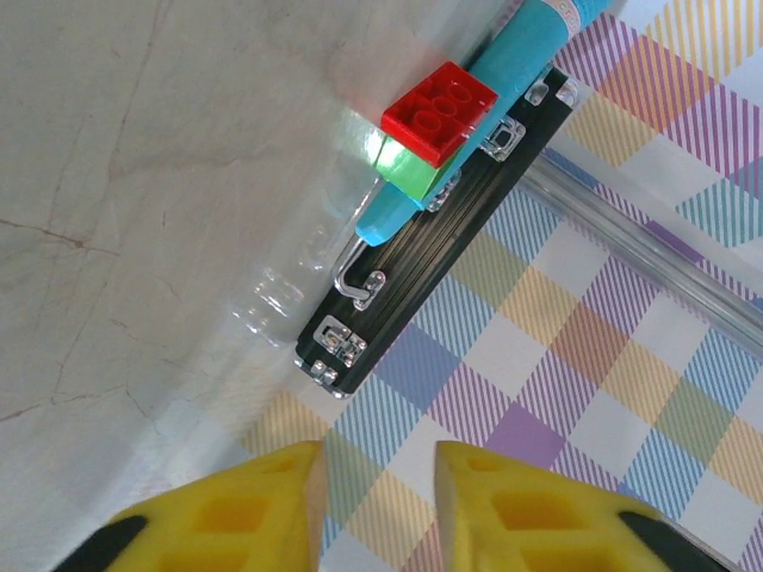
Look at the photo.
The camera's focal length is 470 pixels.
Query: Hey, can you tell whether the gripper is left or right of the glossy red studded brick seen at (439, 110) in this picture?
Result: left
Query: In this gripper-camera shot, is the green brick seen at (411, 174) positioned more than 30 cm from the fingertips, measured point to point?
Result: nope
